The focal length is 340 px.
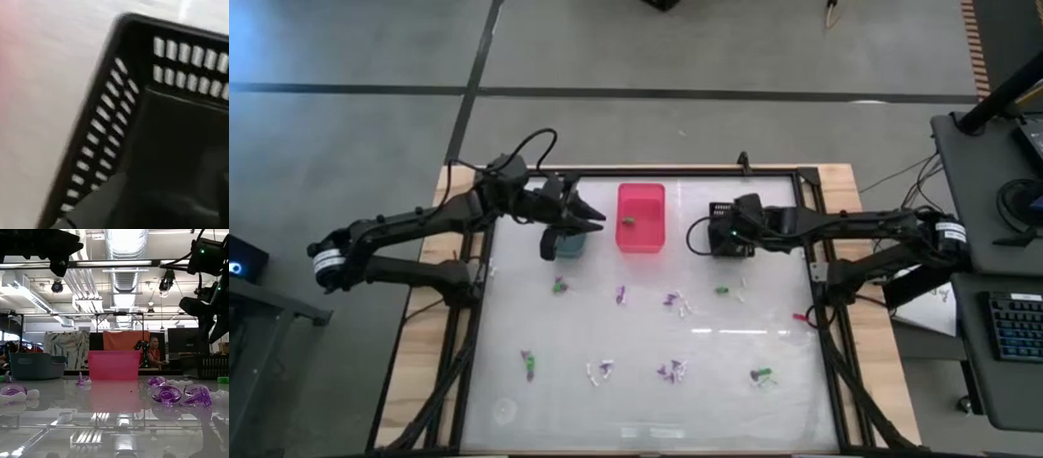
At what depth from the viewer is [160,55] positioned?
186 millimetres

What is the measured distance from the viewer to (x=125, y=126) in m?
0.197

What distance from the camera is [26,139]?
22.0 cm

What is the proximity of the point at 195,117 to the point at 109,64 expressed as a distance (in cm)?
6.7

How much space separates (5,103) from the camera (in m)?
0.231

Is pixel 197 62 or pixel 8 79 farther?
pixel 8 79

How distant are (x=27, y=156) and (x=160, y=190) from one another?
8.4 centimetres

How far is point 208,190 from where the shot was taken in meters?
0.187

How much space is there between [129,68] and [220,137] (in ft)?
0.219

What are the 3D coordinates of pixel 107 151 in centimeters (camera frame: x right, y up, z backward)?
(-0.4, -2.0, -18.6)

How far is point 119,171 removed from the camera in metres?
0.199

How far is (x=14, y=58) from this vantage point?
24.2cm

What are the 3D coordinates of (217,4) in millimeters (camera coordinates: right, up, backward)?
(70, 74, -230)

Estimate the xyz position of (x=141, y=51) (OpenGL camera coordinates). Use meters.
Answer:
(0.015, 0.033, -0.184)

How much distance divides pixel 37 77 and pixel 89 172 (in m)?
0.091

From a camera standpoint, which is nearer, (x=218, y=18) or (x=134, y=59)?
(x=134, y=59)

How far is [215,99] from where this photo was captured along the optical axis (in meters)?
0.199

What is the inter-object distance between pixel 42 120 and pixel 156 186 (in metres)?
0.084

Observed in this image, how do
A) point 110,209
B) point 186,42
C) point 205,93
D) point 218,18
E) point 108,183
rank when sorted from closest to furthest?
point 110,209, point 108,183, point 186,42, point 205,93, point 218,18

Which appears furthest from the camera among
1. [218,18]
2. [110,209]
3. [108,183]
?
[218,18]

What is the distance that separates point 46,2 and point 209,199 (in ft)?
0.573

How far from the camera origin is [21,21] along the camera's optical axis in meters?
0.251
